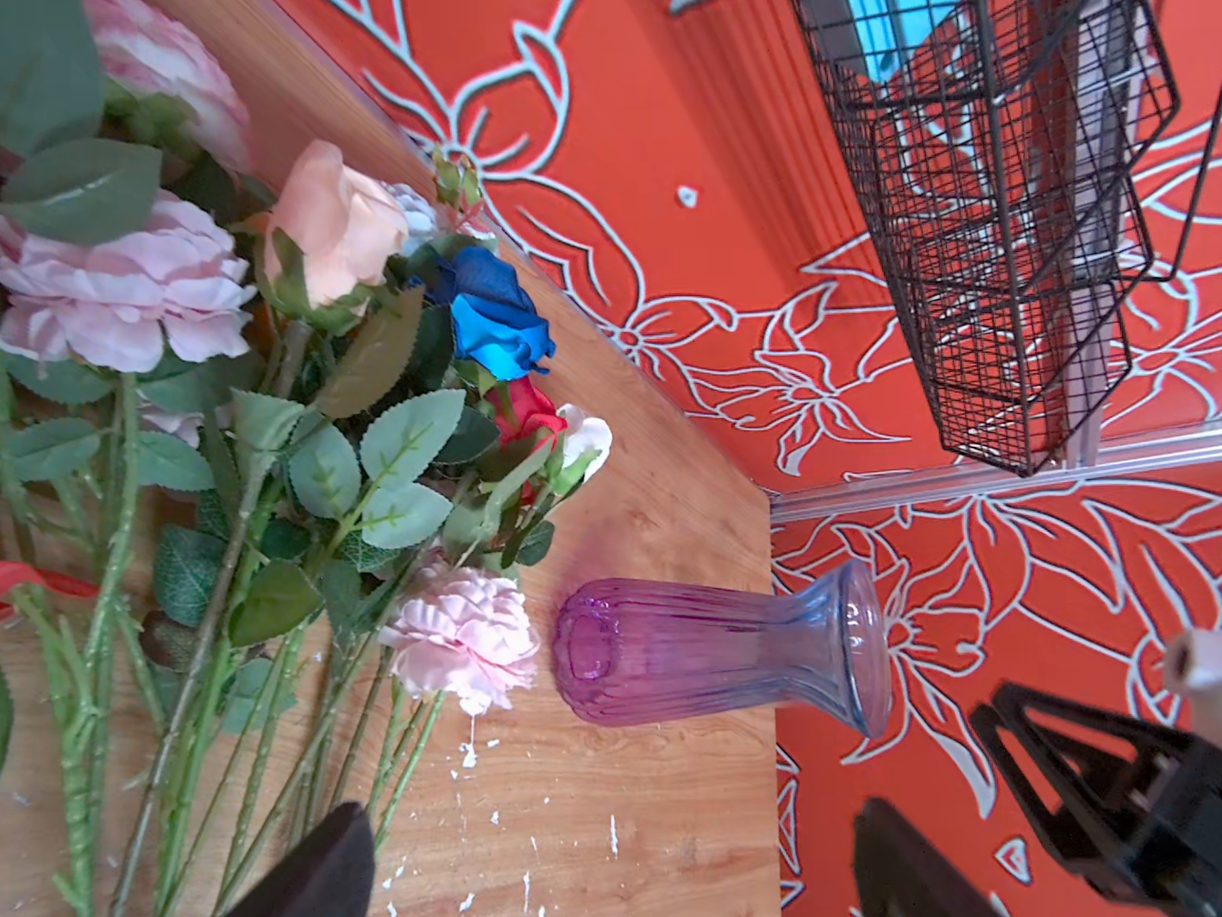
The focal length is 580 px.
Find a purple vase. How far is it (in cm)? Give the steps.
Position in the image: (661, 649)
Edge pixels: (555, 669), (886, 648)
Apparent size = √((886 - 555)² + (669 - 648)²) = 332 px
Real size ≈ 22.5 cm
Depth = focal length · real size / apparent size = 580 · 22.5 / 332 = 39.3 cm
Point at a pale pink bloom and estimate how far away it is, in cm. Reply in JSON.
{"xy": [340, 213], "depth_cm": 21.3}
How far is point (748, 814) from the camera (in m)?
0.684
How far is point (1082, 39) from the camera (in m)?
0.314
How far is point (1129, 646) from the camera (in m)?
0.669
